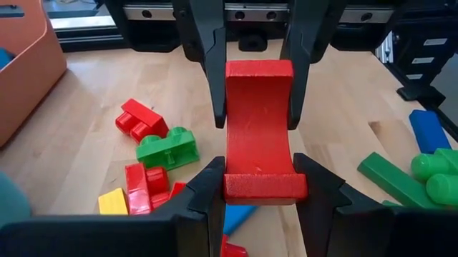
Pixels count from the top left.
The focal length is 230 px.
Is it false that the green brick at (170, 152) is closer to the camera than the red curved block at (262, 181)? -> Yes.
If the aim is to nudge the green brick at (170, 152) so it ends up nearer the red curved block at (262, 181), should the gripper contact the green brick at (170, 152) on its left or right side from the camera's perspective? -> Left.
Would choosing the red curved block at (262, 181) be an error if the request was for whichever of the red curved block at (262, 181) and the green brick at (170, 152) is further left in the image? -> Yes.
